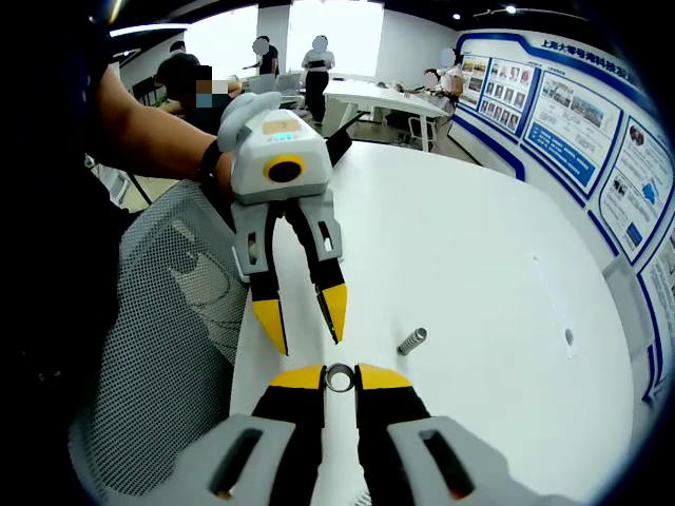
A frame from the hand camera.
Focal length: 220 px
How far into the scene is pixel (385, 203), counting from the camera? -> 43.1 centimeters or so.
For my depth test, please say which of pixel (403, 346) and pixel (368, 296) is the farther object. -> I'd go with pixel (368, 296).
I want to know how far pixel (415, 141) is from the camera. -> Around 207.2 centimeters.
